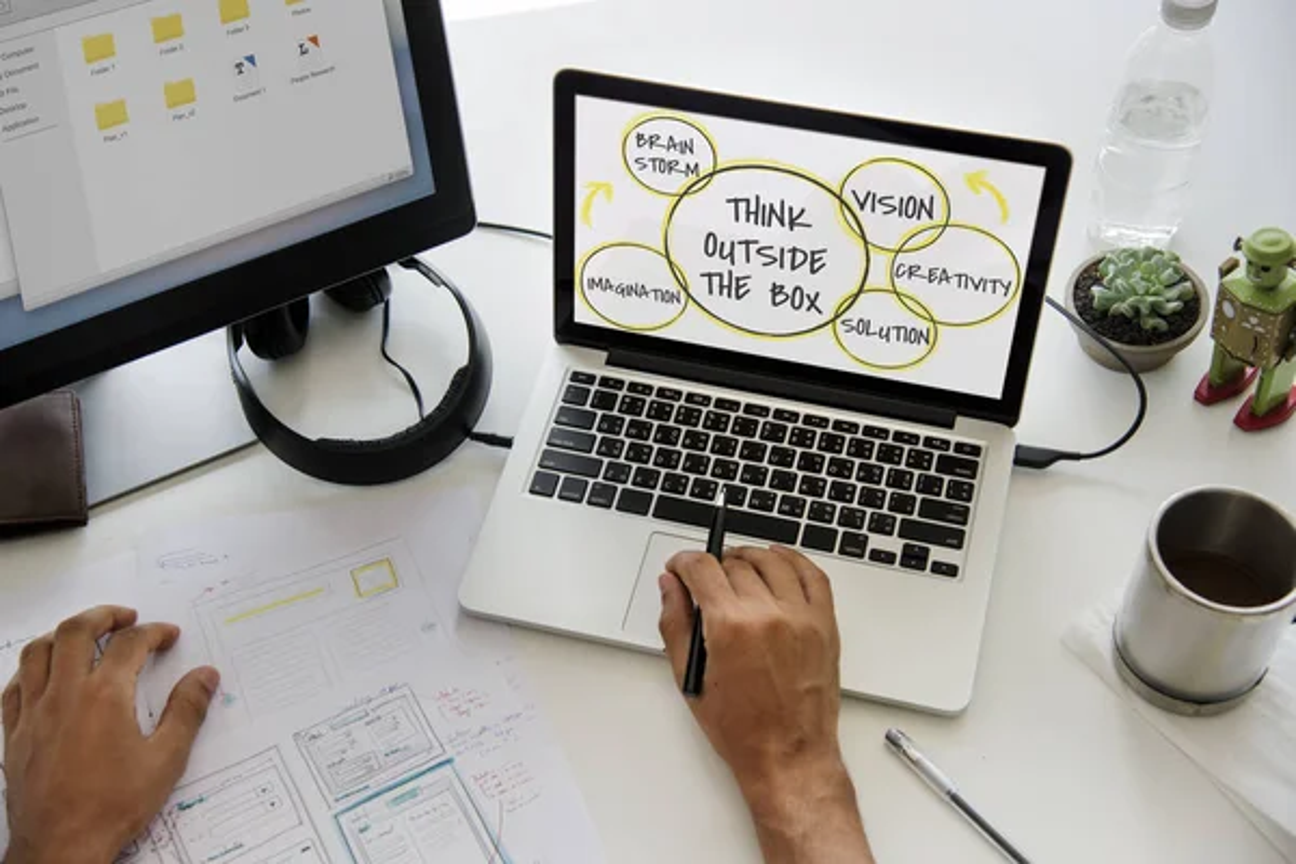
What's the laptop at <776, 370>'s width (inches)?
About 11.7 in.

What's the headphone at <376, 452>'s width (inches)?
About 6.4 in.

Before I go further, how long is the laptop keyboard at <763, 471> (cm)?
About 26.4 cm.

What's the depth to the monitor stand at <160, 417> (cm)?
About 134.4 cm.

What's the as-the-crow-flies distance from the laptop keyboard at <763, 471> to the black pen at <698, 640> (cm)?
About 13.6 cm.

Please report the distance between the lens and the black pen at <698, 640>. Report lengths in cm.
About 119.0 cm.

